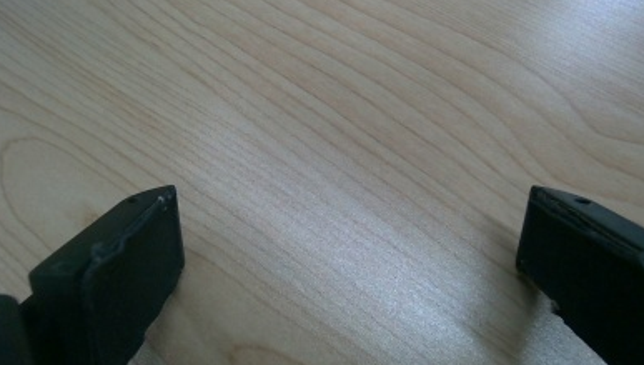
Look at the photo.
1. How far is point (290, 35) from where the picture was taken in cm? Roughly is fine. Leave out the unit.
14
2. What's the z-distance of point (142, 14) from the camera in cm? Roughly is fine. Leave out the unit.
14
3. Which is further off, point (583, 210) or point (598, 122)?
point (598, 122)
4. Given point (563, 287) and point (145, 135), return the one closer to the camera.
point (563, 287)
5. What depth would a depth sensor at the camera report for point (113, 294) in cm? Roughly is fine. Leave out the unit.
6
